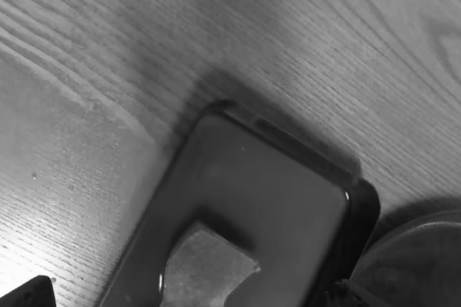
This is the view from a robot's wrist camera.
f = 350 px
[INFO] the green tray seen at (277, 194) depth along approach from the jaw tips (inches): 8.5
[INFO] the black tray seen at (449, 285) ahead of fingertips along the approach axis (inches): 8.5
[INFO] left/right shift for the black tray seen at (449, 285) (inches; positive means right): 11.1
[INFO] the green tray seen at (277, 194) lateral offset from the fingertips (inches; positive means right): 3.1
